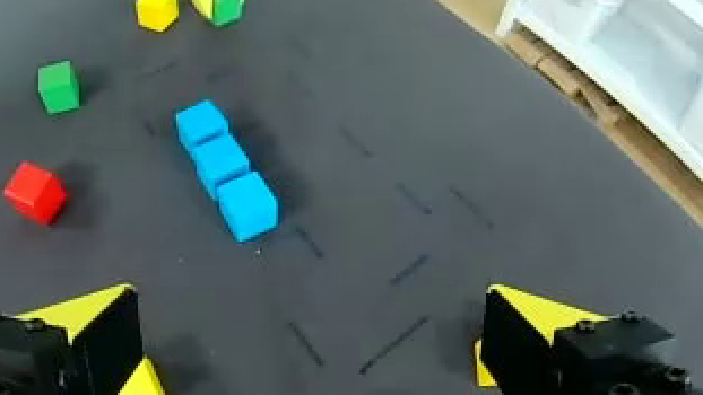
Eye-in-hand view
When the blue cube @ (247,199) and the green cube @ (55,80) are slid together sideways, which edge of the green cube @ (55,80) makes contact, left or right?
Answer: right
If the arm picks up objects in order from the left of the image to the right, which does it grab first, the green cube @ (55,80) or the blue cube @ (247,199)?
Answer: the green cube
